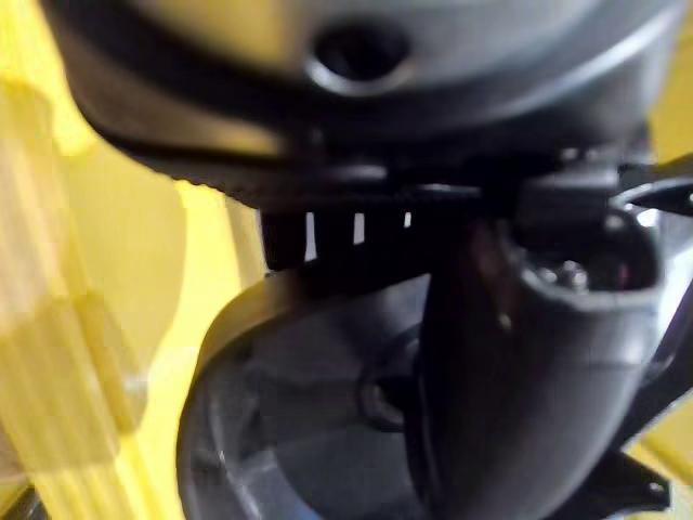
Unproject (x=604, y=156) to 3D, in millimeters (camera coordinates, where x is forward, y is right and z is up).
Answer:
(53, 40, 20)

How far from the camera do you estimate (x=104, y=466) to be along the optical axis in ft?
0.543

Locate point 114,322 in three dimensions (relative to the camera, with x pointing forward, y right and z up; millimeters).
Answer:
(165, -125, -23)

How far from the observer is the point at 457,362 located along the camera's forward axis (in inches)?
2.47

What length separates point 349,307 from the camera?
82 mm

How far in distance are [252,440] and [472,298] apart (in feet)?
0.247

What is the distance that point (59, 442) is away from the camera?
0.513 feet

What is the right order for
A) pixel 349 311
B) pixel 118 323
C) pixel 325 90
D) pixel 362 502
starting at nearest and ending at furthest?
pixel 325 90 < pixel 349 311 < pixel 362 502 < pixel 118 323

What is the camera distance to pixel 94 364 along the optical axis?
0.151 metres

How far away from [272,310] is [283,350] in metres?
0.011

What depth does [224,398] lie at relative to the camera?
8.7 cm

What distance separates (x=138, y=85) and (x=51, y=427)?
0.186 metres

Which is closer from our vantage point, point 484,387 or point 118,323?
point 484,387

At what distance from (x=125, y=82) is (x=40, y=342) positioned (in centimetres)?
14.7

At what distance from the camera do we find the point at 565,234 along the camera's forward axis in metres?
0.052

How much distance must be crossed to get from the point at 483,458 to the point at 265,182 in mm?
67

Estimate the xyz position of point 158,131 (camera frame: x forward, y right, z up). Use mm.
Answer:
(50, -31, 23)

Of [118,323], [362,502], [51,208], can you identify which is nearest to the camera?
[362,502]

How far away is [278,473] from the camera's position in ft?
0.321

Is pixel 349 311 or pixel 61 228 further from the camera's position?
pixel 61 228

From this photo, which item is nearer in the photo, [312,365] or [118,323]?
[312,365]

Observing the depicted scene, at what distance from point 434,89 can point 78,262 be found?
16.9cm

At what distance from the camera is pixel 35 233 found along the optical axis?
0.123 metres
